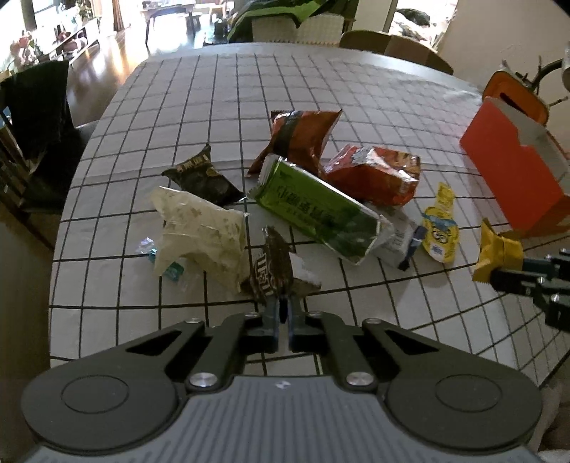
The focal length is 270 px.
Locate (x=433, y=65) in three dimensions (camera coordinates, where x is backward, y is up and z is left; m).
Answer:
(-0.695, 0.618, -0.541)

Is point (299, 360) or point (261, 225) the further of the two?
point (261, 225)

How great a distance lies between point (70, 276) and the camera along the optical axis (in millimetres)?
191

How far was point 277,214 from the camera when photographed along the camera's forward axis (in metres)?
0.24

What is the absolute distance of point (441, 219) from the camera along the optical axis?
26.2 cm

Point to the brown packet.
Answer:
(271,268)

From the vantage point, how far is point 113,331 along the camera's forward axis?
0.17 m

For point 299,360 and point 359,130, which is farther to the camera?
point 359,130

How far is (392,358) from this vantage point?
6.4cm

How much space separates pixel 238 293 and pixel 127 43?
4.01 meters

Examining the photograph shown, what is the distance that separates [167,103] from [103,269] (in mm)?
266

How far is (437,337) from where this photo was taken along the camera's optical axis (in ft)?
0.66

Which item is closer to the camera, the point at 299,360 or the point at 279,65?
the point at 299,360

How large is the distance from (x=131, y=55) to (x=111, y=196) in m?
3.22

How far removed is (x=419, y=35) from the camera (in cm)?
236.7

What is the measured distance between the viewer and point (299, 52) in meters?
0.48

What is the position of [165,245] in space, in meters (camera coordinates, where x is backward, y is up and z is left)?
(-0.174, -0.006, 0.081)

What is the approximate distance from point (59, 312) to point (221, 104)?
32.9 cm
